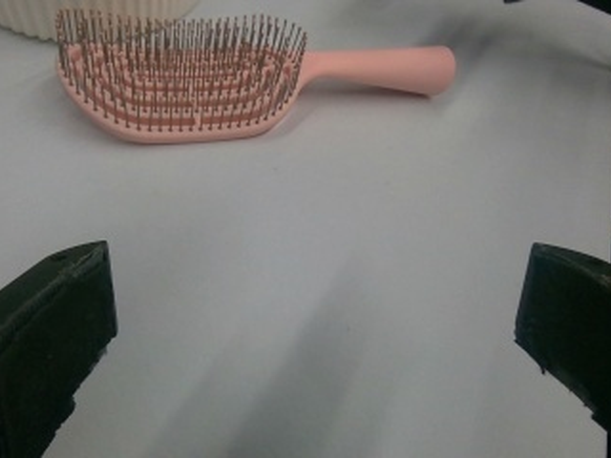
nearer of point (589,153) and point (379,271): point (379,271)
nearer of point (359,205) and point (144,245): point (144,245)
nearer of point (545,439) and point (459,126): point (545,439)
distance camera to point (113,149) (m): 0.189
